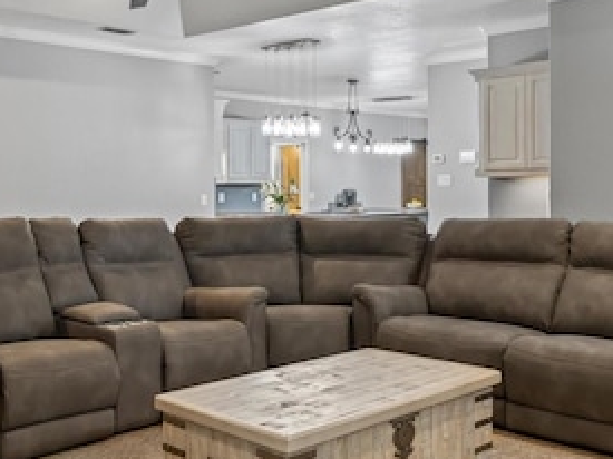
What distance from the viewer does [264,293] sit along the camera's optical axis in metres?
4.50

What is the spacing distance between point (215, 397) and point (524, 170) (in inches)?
177

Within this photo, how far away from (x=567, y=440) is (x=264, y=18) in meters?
4.06

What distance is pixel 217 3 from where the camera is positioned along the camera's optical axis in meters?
6.54

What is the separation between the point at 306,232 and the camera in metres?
5.29

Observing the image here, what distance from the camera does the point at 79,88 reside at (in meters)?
7.04

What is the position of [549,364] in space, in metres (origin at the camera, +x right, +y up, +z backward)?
(1.13, -0.63, -3.70)

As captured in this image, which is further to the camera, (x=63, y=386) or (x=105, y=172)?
(x=105, y=172)

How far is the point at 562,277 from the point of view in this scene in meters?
4.35

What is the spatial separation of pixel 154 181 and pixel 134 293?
11.7 ft

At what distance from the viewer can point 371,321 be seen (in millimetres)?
4457

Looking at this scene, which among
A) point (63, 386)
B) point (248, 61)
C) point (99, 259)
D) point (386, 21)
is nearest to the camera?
point (63, 386)

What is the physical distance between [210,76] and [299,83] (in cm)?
187

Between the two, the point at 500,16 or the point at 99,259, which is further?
the point at 500,16

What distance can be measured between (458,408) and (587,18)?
372 centimetres

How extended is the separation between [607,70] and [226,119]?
641 centimetres

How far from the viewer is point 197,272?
4.84 meters

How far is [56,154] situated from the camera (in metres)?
6.89

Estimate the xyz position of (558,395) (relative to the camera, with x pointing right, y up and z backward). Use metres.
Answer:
(1.16, -0.77, -3.67)

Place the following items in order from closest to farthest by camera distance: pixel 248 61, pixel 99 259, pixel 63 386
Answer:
1. pixel 63 386
2. pixel 99 259
3. pixel 248 61

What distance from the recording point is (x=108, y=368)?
141 inches

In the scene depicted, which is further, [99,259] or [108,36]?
[108,36]

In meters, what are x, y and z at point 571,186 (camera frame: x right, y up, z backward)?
(1.99, 0.34, -5.92)
